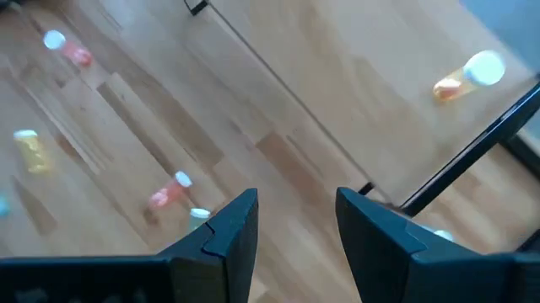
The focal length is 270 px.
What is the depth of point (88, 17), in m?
0.459
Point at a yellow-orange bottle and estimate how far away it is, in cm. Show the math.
Pixel: (468, 77)
Edge pixels: (434, 94), (502, 60)
Span in the image = √((502 - 434)² + (94 - 60)²) = 76 px
Physical span ≈ 6.4 cm
Depth = focal length × physical span / span in the image = 270 × 6.4 / 76 = 22.7 cm
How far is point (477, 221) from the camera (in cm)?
41.0
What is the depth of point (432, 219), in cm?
41.2
